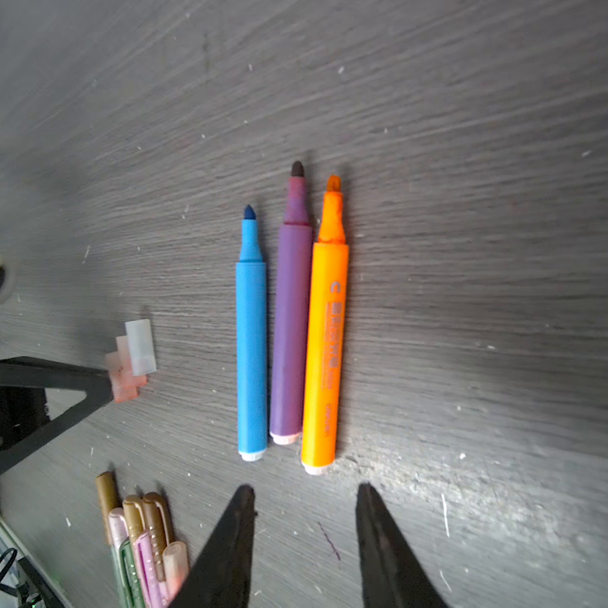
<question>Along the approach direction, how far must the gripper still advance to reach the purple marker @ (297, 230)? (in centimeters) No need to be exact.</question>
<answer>That'd be 8 cm.</answer>
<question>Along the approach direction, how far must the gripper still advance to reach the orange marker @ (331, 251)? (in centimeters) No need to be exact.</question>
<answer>That'd be 7 cm.</answer>
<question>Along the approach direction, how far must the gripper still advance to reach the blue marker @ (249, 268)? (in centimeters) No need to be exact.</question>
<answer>That'd be 9 cm.</answer>
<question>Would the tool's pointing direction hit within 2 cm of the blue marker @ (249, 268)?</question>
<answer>No.</answer>
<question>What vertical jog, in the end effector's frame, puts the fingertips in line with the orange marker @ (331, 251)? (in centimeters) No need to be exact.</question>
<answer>Move the gripper 4 cm up.</answer>
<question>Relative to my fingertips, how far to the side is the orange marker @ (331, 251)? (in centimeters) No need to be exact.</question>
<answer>1 cm right, approximately.</answer>
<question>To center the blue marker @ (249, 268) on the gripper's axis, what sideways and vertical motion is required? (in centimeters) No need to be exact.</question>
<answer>Move 3 cm left and 3 cm up.</answer>
